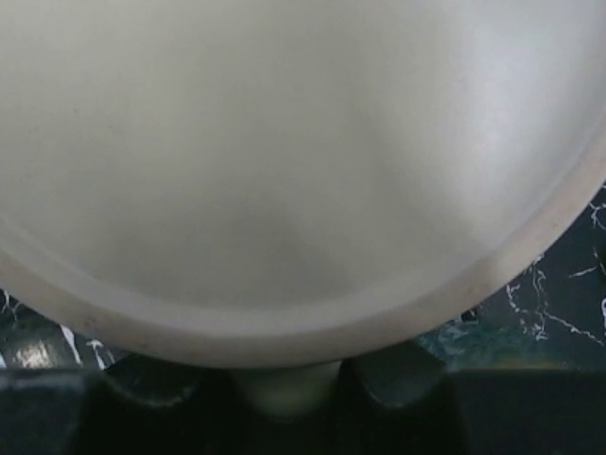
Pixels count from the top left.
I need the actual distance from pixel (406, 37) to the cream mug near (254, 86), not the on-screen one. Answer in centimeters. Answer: 2.2 cm
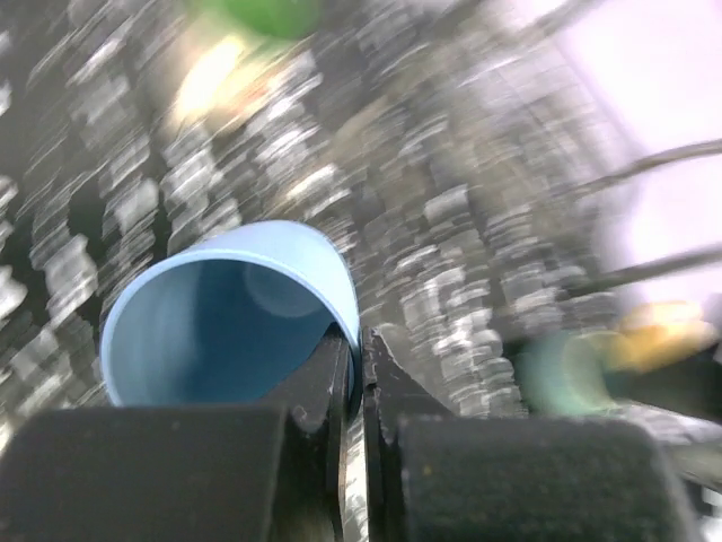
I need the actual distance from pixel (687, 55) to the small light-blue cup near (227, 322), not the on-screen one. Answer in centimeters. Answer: 86.2 cm
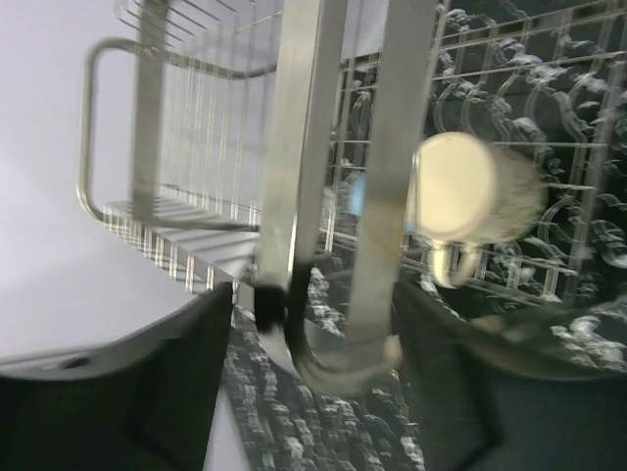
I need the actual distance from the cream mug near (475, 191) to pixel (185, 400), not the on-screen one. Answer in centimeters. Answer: 30.5 cm
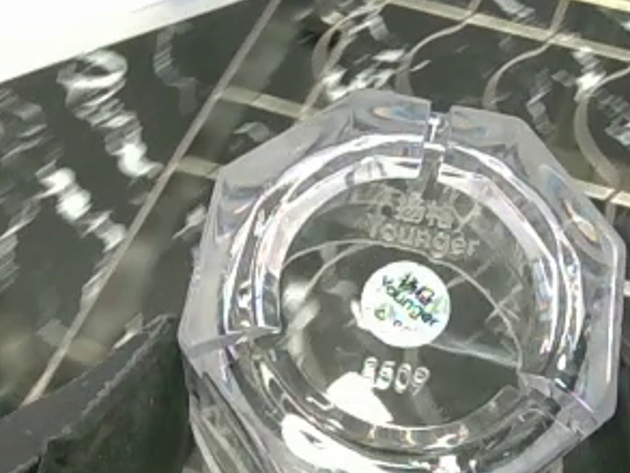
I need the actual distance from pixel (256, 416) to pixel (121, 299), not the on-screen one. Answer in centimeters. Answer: 23.8 cm
